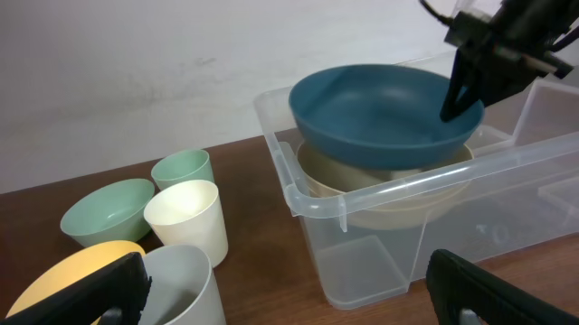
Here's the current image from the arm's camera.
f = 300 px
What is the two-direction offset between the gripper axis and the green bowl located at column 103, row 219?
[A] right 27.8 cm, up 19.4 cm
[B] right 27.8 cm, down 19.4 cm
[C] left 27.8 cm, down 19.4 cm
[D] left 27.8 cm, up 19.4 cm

C

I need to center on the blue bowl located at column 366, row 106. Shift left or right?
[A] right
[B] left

A

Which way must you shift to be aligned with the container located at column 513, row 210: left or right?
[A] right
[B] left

A

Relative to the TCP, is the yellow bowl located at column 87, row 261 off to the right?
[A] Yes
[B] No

B

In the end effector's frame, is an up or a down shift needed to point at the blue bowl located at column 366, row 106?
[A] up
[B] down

B

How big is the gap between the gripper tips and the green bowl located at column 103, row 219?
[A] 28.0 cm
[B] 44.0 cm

B

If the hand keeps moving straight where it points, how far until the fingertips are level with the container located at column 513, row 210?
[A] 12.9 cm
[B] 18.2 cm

A

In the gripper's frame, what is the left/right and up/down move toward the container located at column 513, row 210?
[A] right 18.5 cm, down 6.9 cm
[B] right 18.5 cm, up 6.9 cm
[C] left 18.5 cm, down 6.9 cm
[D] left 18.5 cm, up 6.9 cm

A

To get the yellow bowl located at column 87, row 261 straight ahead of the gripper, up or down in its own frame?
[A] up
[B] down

B

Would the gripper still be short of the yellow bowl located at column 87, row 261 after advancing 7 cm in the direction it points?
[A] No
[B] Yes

B

